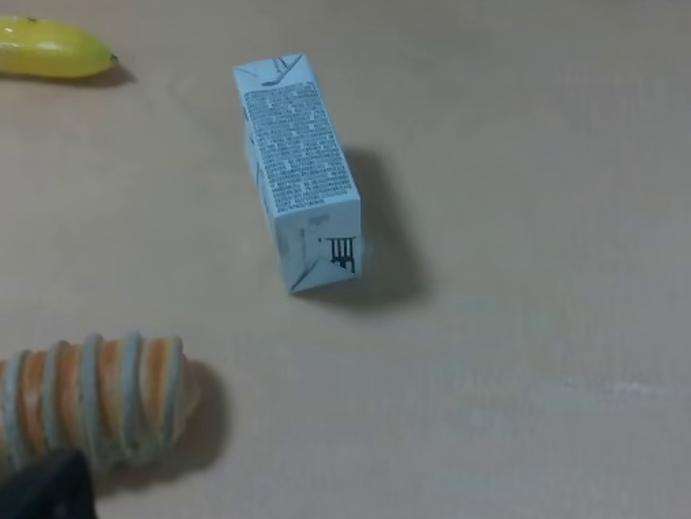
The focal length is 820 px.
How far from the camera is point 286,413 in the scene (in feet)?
1.289

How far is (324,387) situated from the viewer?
0.401 metres

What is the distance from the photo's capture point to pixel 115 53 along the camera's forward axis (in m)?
0.575

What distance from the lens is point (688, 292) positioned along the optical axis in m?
0.424

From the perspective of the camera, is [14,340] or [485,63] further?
[485,63]

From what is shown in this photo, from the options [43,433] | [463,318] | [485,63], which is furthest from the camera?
[485,63]

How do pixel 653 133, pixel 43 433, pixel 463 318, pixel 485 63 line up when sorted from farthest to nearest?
pixel 485 63, pixel 653 133, pixel 463 318, pixel 43 433

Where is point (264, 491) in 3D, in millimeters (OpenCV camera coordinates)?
(-36, 103, 369)

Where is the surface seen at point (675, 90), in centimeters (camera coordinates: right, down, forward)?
(21.2, -10.8, 52.6)

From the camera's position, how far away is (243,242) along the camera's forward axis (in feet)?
1.516

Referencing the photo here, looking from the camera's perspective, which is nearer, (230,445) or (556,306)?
(230,445)

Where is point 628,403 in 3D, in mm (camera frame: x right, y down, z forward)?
(134, 68, 386)

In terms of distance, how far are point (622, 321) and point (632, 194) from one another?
0.301 ft

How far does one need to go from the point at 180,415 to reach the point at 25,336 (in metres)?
0.113

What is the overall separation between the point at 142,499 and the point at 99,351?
0.224 feet

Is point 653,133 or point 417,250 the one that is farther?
point 653,133

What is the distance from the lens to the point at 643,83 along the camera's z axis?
1.742ft

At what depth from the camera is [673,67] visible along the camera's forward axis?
0.539 meters

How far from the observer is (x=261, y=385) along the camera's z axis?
15.88 inches

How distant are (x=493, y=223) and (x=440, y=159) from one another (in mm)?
60

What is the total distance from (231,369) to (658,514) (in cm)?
20.7

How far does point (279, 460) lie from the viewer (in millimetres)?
378

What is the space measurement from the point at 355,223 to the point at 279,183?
1.65 inches
